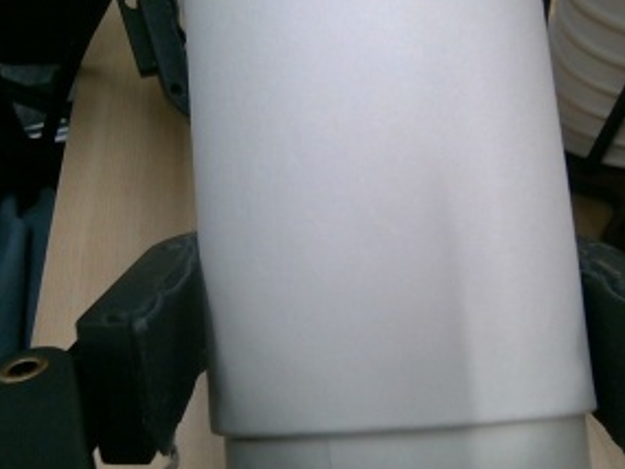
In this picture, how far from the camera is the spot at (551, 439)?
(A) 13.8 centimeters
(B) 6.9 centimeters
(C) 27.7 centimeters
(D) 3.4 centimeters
(B)
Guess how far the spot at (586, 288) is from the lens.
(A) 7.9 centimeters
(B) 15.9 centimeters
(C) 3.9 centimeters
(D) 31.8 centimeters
(A)
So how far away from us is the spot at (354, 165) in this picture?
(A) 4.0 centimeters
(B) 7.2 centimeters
(B)
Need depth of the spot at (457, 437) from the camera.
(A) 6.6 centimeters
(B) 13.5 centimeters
(A)
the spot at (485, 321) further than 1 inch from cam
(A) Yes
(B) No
(A)
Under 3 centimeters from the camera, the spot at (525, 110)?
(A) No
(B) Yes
(A)
